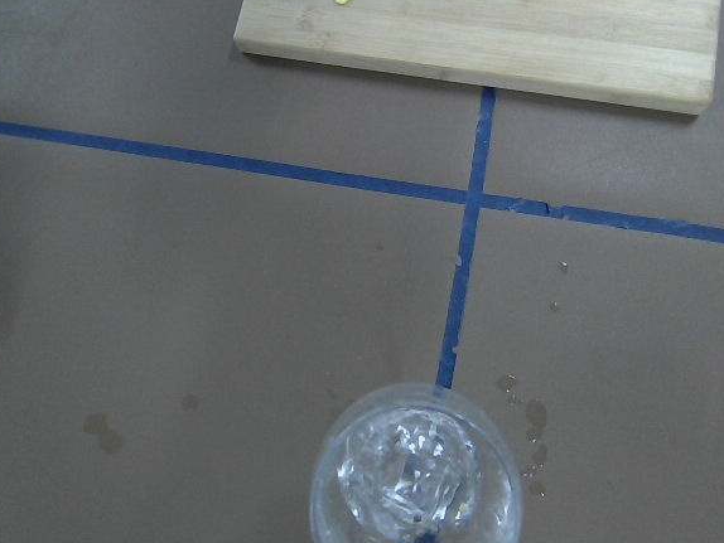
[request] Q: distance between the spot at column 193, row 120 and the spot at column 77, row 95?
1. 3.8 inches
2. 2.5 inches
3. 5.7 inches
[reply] 1. 3.8 inches
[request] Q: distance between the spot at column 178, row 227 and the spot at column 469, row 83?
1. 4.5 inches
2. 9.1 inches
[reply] 2. 9.1 inches
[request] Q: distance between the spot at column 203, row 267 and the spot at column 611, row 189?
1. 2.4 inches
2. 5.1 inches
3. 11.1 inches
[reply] 3. 11.1 inches
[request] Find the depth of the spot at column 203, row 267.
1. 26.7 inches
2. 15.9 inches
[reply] 2. 15.9 inches
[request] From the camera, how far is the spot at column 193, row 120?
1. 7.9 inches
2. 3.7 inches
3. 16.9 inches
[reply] 3. 16.9 inches
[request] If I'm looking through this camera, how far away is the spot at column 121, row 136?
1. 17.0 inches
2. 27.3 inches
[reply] 1. 17.0 inches
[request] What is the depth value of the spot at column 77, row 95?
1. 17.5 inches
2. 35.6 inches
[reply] 1. 17.5 inches
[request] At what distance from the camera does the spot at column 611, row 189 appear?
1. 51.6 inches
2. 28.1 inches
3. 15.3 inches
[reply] 3. 15.3 inches
